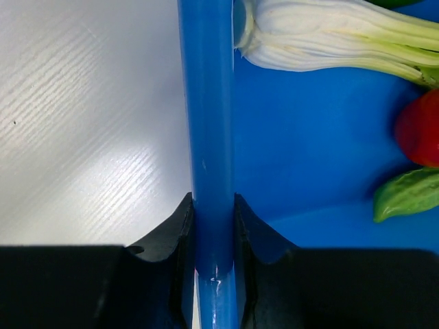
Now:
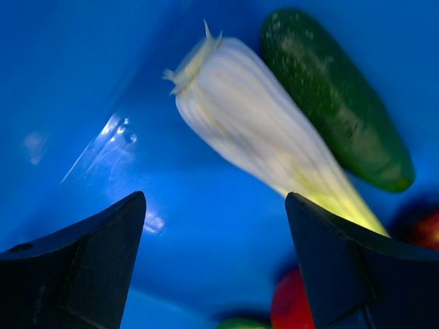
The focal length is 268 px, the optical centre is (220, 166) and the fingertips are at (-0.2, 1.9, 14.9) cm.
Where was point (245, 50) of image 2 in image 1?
out of view
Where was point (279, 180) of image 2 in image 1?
[349, 52]
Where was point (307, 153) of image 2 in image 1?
[357, 15]
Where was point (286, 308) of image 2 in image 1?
[416, 139]
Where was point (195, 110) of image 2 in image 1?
[269, 51]
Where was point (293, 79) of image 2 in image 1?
out of view
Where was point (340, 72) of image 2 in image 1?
out of view
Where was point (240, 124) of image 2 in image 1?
[302, 33]
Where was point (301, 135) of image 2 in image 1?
[346, 5]
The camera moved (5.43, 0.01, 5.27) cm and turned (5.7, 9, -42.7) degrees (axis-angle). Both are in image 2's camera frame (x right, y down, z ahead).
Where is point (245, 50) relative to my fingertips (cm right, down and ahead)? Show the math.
In image 1: out of view, so can't triangulate
Estimated depth ≈ 13.3 cm
Right of the camera = (x - centre x) × depth / focal length = (245 - 220) × 13.3 / 268 = 1.2 cm
Down from the camera = (y - centre y) × depth / focal length = (50 - 166) × 13.3 / 268 = -5.8 cm
From the fingertips = (right, down, depth) - fingertips = (1.2, -5.8, 13.3) - (-0.2, 1.9, 14.9) = (1.4, -7.7, -1.6) cm
Would the fingertips close on that exact spot? no
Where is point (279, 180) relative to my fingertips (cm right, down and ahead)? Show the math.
In image 1: (349, 52)
Lens distortion: small
With the camera's turn undone = (349, 52) rotated by (-5.7, -9, 42.7) degrees = (331, 179)
Shift in x = 331 - 279 = 52 px
Pixels from centre = 331 - 220 = 111 px
Depth = (focal length × move right - pixels from centre × move ahead) / shift = (268 × 5.43 - 111 × 5.27) / 52 = (1455.24 - 584.97) / 52 = 870.27 / 52 = 16.7 cm
Right of the camera = (x - centre x) × depth / focal length = (279 - 220) × 16.7 / 268 = 3.7 cm
Down from the camera = (y - centre y) × depth / focal length = (180 - 166) × 16.7 / 268 = 0.9 cm
From the fingertips = (right, down, depth) - fingertips = (3.7, 0.9, 16.7) - (-0.2, 1.9, 14.9) = (3.9, -1.0, 1.8) cm
Would the fingertips close on that exact spot? no
